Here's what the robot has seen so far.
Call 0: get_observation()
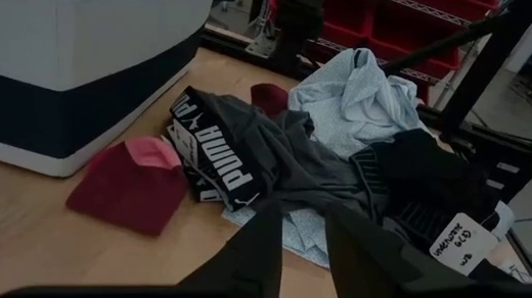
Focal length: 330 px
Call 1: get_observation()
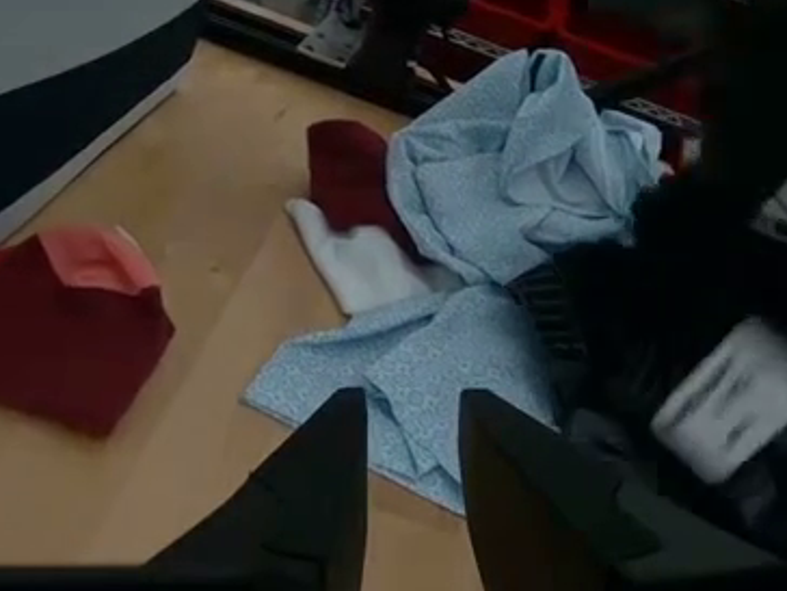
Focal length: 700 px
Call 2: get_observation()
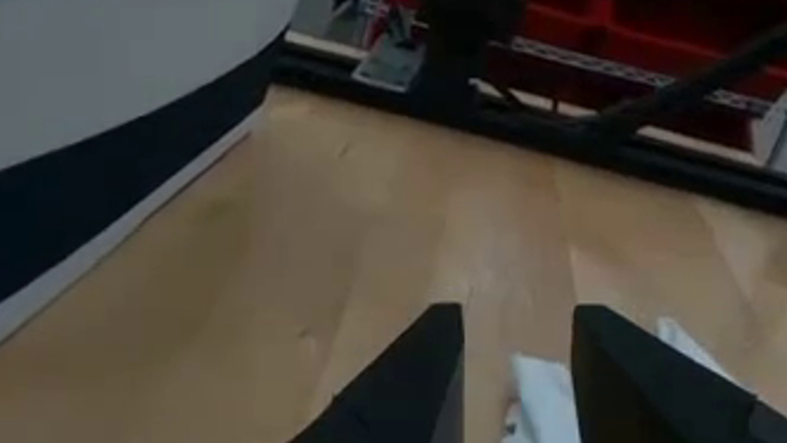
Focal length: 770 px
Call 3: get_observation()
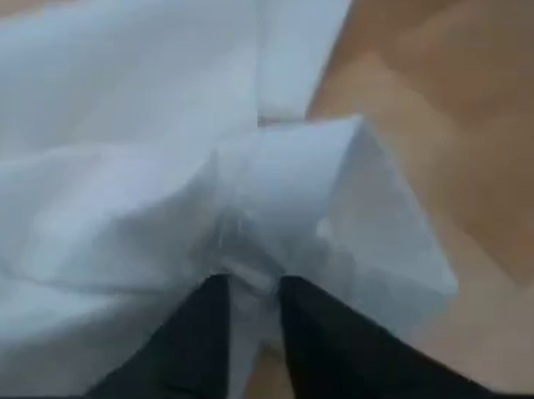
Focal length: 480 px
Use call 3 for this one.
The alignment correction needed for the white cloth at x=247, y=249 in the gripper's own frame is 0.1 in to the left and 0.4 in up.
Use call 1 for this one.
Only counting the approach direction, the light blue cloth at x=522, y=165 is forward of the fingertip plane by 13.8 in.
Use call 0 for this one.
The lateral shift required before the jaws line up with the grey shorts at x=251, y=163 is 1.3 in to the left.
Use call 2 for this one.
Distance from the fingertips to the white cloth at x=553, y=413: 9.6 in.
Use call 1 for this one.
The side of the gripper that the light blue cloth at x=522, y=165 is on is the right.
